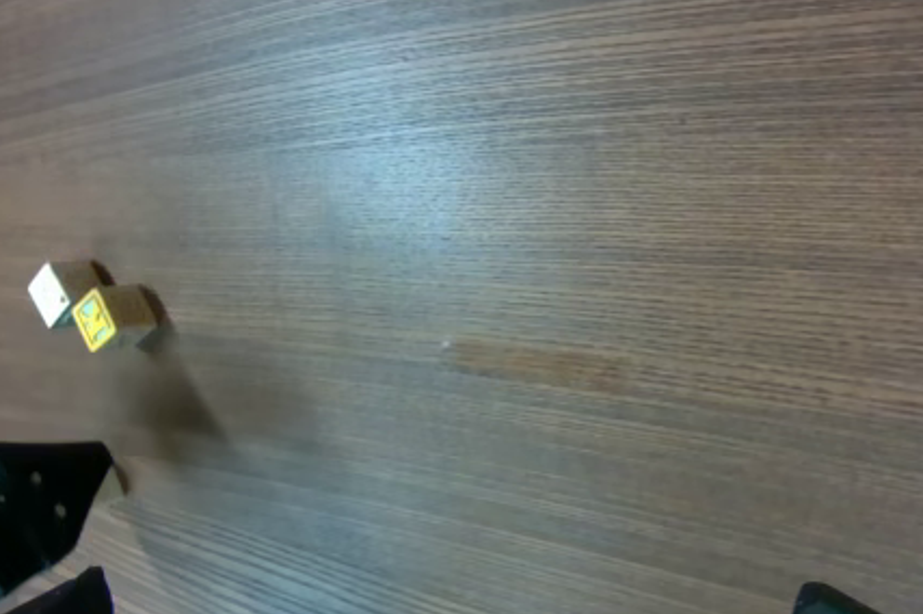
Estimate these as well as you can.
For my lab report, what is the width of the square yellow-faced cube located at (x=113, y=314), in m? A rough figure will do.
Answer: 0.04 meters
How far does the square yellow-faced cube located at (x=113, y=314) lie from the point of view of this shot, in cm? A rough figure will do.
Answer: 40 centimeters
